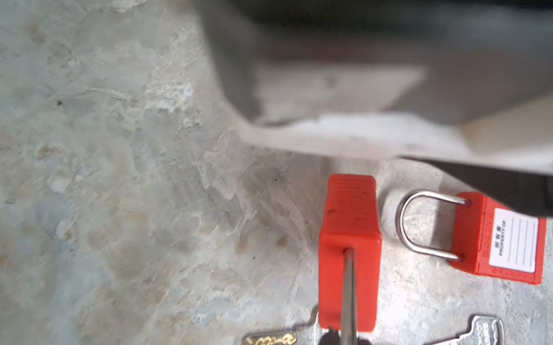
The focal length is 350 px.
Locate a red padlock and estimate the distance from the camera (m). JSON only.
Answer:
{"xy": [350, 250], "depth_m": 0.111}

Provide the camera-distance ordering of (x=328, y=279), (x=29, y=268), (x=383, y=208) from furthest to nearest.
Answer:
(x=383, y=208) → (x=29, y=268) → (x=328, y=279)

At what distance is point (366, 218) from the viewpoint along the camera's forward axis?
119mm

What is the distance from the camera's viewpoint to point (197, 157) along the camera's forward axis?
16.0cm

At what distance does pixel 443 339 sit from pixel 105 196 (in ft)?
0.57

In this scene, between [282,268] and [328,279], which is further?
[282,268]

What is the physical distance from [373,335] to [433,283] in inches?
1.61

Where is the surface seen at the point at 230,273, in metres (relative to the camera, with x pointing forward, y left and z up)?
(0.161, 0.018, -0.041)

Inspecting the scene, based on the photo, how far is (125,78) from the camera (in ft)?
0.51

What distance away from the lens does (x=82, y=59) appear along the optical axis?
15.4cm

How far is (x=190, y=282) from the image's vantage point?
158mm

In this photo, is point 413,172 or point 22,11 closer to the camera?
point 22,11

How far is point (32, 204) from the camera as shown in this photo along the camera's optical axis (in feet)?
0.49

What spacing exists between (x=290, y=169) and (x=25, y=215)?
101 millimetres

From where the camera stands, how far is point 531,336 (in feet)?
0.61

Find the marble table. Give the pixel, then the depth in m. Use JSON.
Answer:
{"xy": [18, 90], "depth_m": 0.150}

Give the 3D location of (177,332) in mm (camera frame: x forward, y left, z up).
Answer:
(157, 38, -61)

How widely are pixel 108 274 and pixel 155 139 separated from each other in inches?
2.07

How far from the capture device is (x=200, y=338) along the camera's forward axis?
158 millimetres
